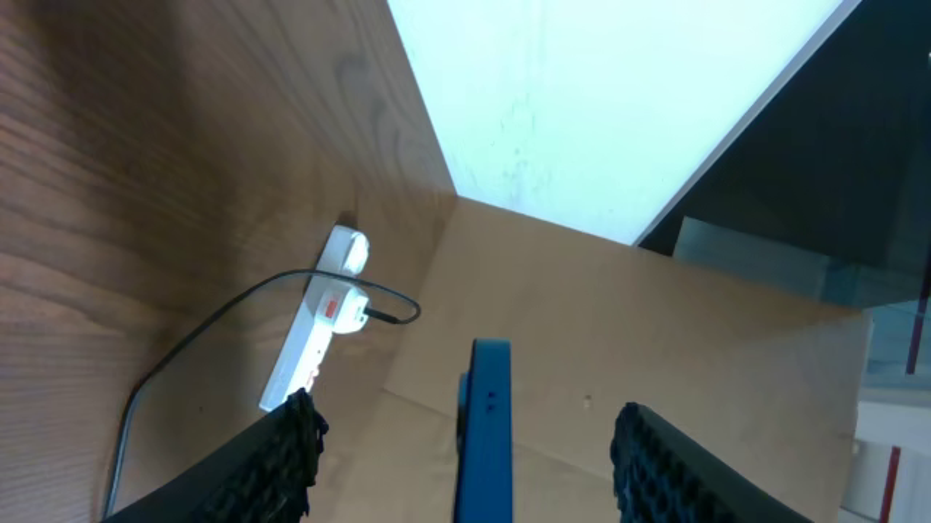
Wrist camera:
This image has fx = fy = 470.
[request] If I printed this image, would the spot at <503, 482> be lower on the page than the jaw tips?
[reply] Yes.
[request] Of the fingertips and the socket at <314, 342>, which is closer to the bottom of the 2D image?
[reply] The fingertips.
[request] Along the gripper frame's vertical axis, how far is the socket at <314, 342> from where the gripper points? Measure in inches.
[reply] 8.8 inches down.
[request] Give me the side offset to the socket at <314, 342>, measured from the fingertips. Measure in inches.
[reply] 6.4 inches left.
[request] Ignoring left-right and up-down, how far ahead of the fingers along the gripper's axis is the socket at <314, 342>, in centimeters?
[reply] 33.9 centimeters.
